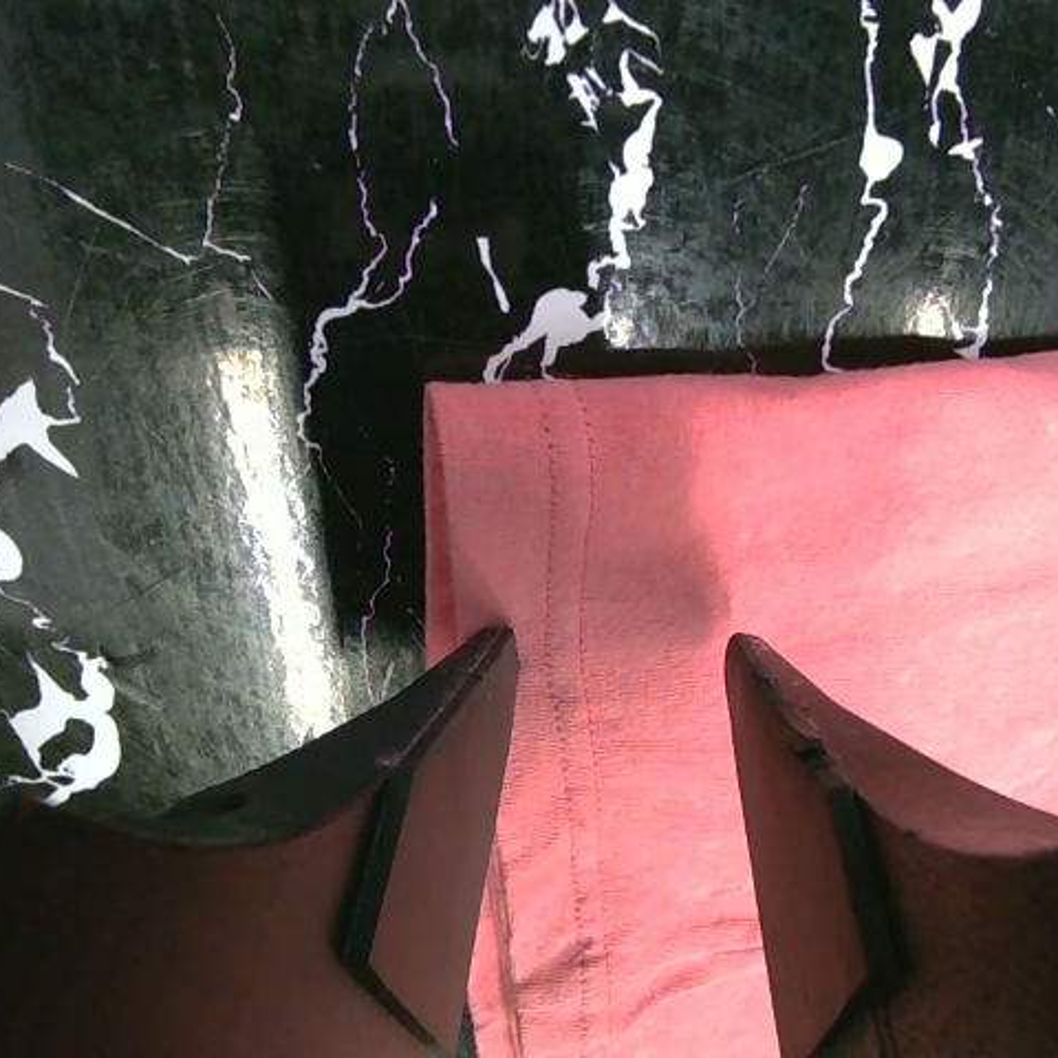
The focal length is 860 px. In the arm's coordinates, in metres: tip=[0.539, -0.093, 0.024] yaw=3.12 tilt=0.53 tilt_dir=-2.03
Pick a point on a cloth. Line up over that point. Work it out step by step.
Cloth: pixel (1050, 563)
Spot straight below the gripper: (607, 634)
Offset right in the picture ≈ 0.088 m
Offset up in the picture ≈ 0.007 m
Picture right, in the arm's axes = (cos(yaw), sin(yaw)) = (cos(3.12), sin(3.12)) = (-1.000, 0.022)
Picture up, in the arm's axes = (-sin(yaw), cos(yaw)) = (-0.022, -1.000)
Move = offset right × picture right + offset up × picture up = 0.088 × (-1.000, 0.022) + 0.007 × (-0.022, -1.000) = (-0.088, -0.005) m
Goal = tip + move = (0.539, -0.093) + (-0.088, -0.005) = (0.451, -0.098) m
Length of the move = √((-0.088)² + (-0.005)²) = 0.088 m
Lined up before the move (within 0.02 m)? 0.088 ≥ 0.02, so no
